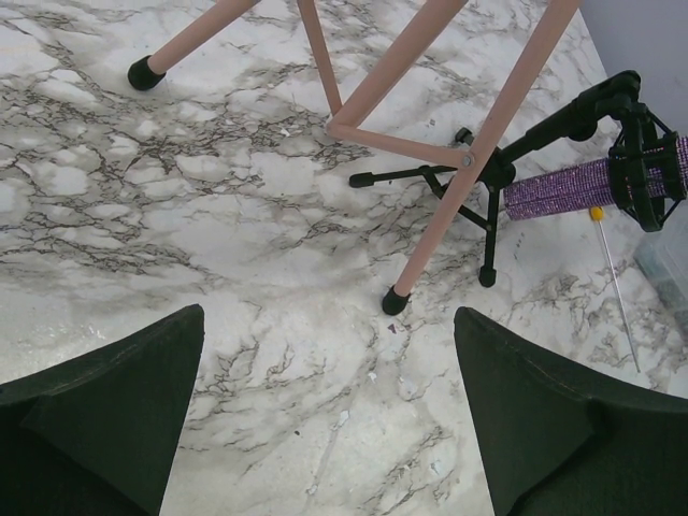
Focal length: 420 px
What is the distance between the camera and the point at (282, 142) (centimetres)? Roughly is fine. Just the number. Answer: 37
depth of the point at (184, 143)
Measure in centimetres. Roughly is fine. Just the number. Answer: 33
Find which of the point at (403, 90) and the point at (159, 191) lies farther from the camera. Answer: point at (403, 90)
What's the distance to the point at (13, 155) from the camera position (centimetres)? Roughly is fine. Just the number. Answer: 27
camera distance: the point at (79, 431) less than the point at (156, 398)? Answer: Yes.
Distance of the point at (282, 142) relative to the point at (79, 431) (centimetres)? Roughly is fine. Just the number. Answer: 32
